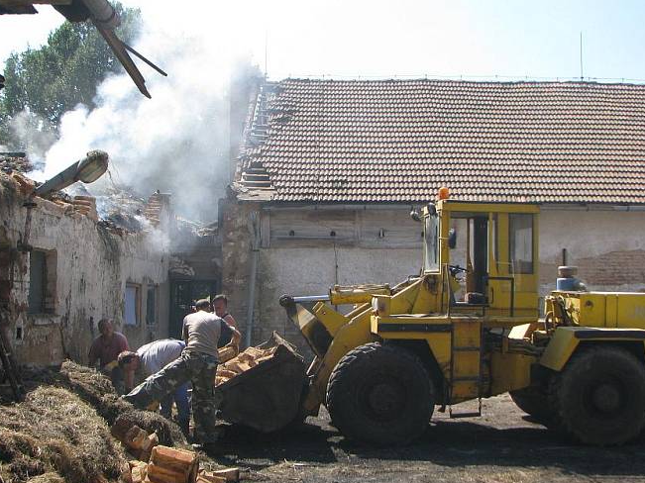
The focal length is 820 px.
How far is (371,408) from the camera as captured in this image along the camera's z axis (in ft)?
29.0

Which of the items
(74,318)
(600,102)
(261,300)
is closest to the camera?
(74,318)

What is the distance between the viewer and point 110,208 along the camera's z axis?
15.9 metres

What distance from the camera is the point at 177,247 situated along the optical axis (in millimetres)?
19283

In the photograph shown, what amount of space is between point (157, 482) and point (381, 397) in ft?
11.0

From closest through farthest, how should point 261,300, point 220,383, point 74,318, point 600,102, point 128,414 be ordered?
point 128,414
point 220,383
point 74,318
point 261,300
point 600,102

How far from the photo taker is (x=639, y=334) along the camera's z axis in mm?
9427

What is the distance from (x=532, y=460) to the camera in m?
8.33

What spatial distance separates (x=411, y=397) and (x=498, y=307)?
158 cm

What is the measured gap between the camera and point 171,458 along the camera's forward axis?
5955 mm

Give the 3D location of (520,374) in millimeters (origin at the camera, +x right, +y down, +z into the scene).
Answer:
(2280, 1534, 9478)

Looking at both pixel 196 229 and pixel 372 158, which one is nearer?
pixel 372 158

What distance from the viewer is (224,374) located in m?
9.49

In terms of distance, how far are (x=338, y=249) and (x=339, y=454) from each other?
26.2 ft

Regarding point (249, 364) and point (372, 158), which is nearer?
point (249, 364)

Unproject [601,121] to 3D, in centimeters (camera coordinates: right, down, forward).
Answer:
(652, -281, 1920)

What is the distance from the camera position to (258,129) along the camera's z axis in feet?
58.9

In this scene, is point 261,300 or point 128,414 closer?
point 128,414

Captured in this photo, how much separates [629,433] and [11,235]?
23.6 ft

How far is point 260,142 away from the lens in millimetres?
17525

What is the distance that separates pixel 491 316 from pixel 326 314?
1.92 meters

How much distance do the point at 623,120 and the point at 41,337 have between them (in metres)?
14.6

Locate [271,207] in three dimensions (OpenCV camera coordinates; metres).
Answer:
(-0.99, -0.67, 15.99)
